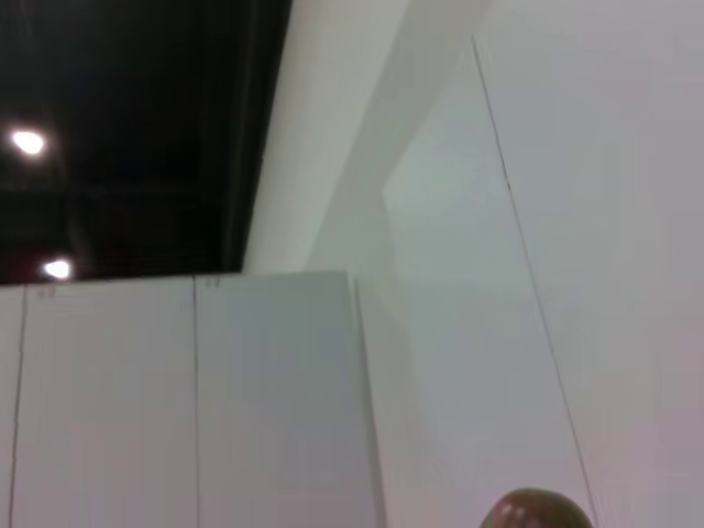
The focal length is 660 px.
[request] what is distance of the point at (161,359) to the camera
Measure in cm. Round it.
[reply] 136 cm.
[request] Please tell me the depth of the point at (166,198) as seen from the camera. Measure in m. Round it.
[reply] 4.12 m.
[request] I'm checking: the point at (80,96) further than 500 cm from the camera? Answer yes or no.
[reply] No.
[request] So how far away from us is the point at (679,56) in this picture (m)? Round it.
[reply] 0.53 m.
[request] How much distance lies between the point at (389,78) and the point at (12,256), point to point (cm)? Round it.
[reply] 414 cm.
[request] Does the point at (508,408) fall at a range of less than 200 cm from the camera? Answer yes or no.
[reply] Yes.
